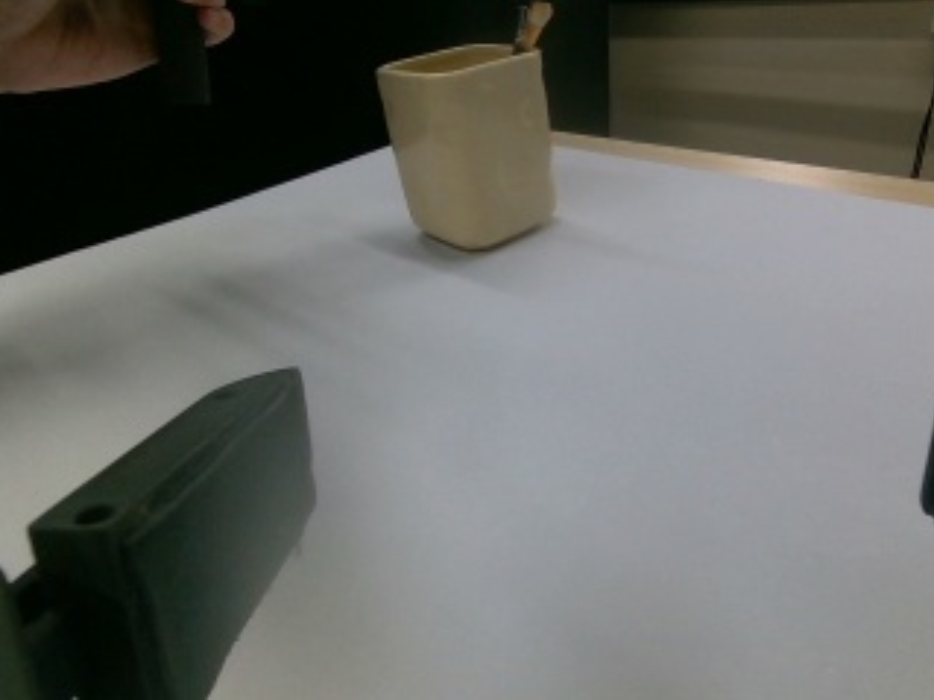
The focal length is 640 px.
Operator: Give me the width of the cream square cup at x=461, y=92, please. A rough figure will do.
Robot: ~0.10 m
